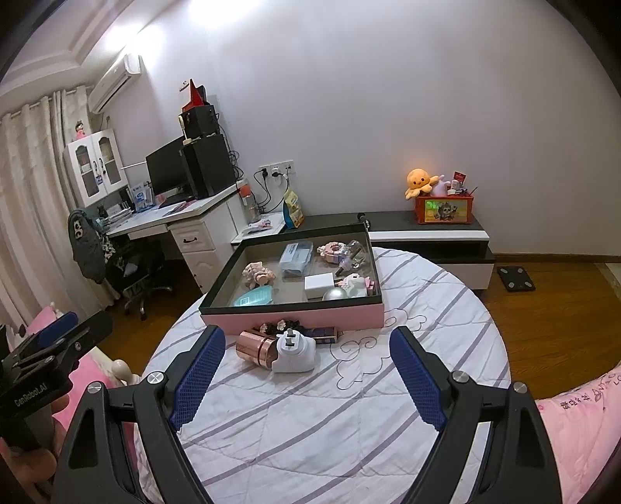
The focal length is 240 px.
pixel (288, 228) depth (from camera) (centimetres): 148
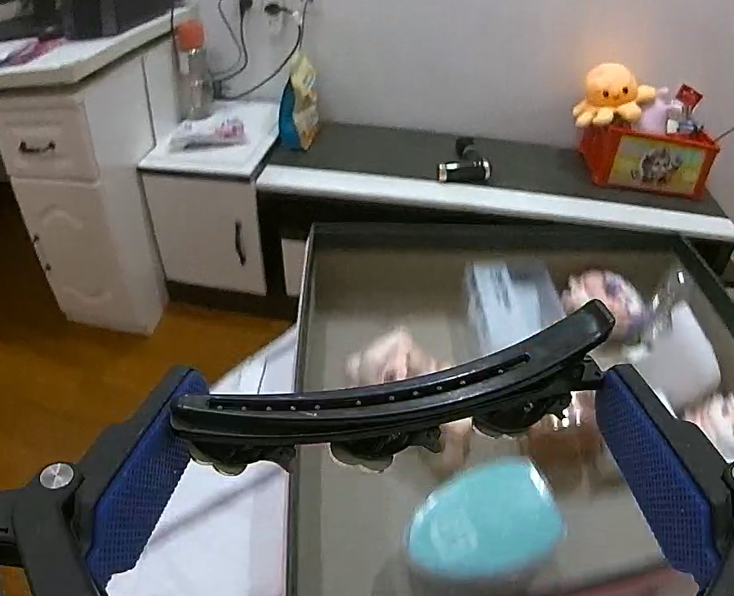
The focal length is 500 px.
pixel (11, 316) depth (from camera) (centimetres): 125
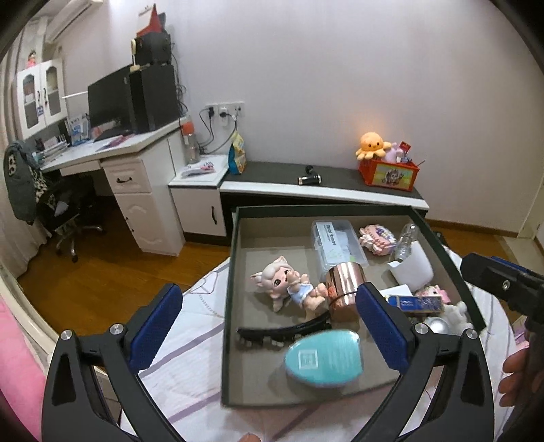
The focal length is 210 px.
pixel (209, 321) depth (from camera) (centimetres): 21
